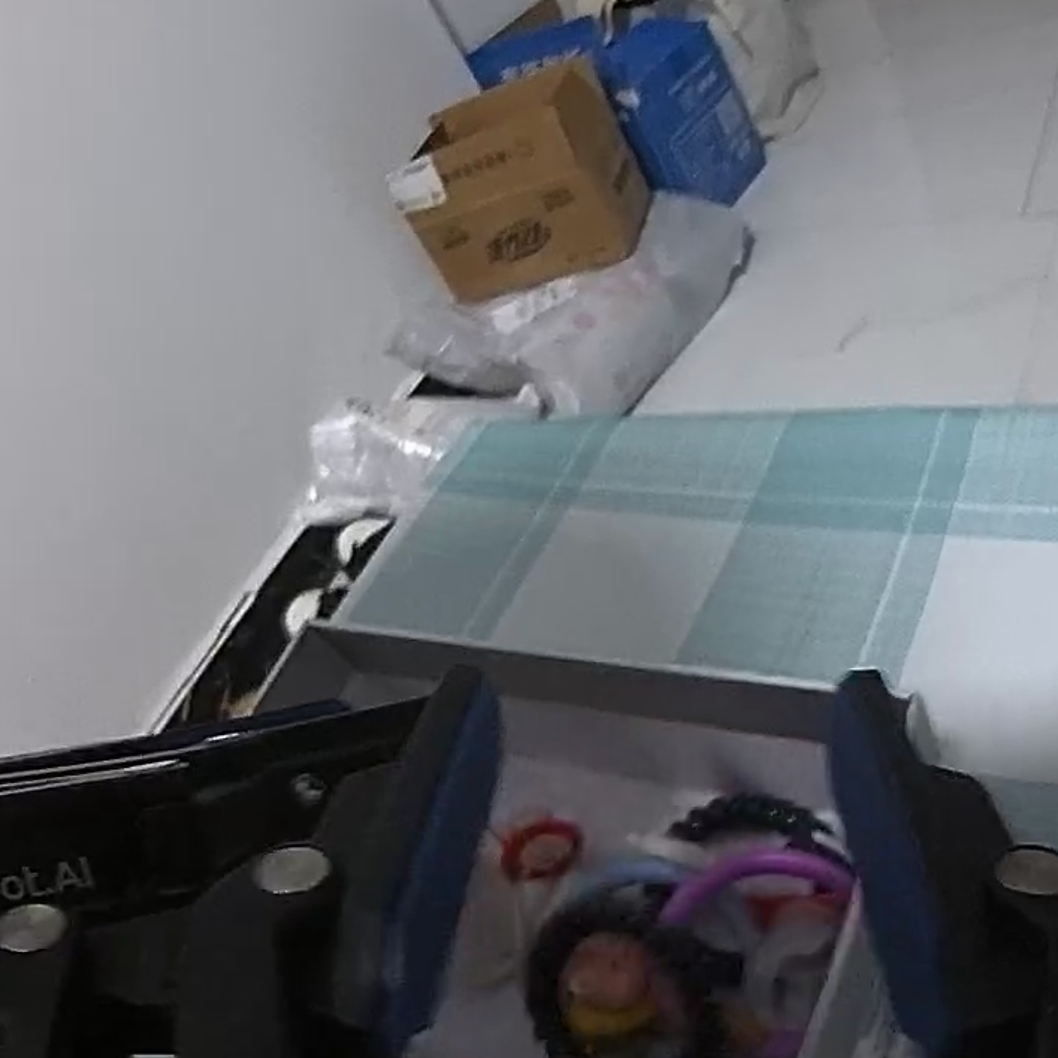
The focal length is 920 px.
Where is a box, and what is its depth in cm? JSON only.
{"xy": [523, 184], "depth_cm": 107.2}
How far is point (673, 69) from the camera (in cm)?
123.6
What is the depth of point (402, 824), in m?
0.08
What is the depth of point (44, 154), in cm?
79.1
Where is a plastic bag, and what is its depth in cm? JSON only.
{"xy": [589, 339], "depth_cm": 106.2}
